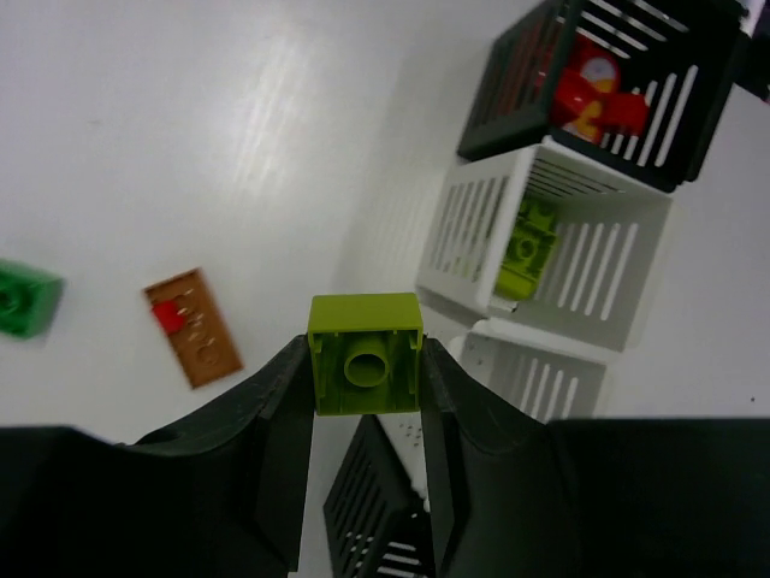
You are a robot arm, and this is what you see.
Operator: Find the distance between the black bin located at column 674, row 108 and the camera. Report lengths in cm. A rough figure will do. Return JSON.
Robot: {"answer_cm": 23}
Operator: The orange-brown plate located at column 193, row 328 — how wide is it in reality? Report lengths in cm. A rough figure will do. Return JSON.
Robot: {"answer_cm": 3}
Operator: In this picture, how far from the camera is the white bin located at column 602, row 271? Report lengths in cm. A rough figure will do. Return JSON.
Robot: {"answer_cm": 25}
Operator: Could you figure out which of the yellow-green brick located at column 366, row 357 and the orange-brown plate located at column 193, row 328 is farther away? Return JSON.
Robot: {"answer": "orange-brown plate"}
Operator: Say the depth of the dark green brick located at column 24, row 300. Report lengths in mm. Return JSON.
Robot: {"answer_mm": 235}
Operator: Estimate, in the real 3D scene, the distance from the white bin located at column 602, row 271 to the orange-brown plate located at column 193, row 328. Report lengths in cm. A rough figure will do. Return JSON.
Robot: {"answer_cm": 22}
